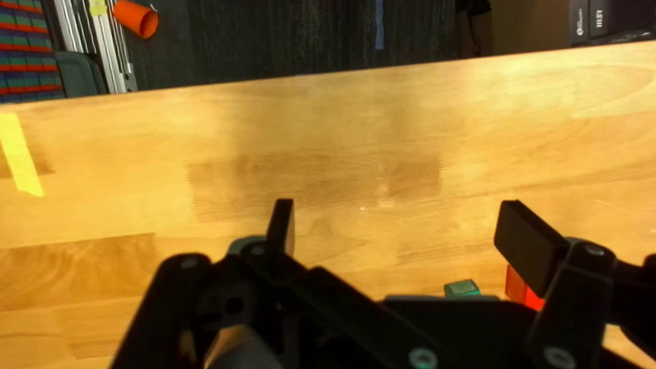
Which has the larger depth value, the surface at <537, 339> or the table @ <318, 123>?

table @ <318, 123>

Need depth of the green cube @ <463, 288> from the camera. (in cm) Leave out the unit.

44.1

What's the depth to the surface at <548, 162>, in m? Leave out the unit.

0.414

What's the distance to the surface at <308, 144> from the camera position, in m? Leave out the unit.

0.399

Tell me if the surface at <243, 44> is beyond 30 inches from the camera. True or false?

True.

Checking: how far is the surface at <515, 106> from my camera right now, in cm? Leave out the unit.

39.8

